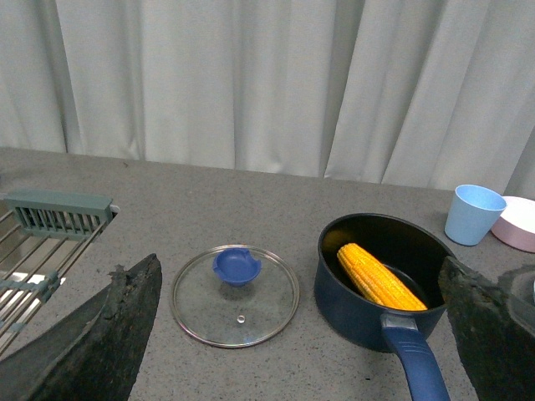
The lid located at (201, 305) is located 35.3 cm from the end effector's fingertips.
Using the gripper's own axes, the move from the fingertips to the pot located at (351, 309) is 8.3 cm right, 21.3 cm down and 18.0 cm forward.
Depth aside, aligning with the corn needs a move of 12.7 cm right and 20.7 cm down.
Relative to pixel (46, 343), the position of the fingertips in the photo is higher.
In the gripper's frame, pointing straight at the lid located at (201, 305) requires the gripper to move down.
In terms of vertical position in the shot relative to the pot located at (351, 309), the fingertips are further up.
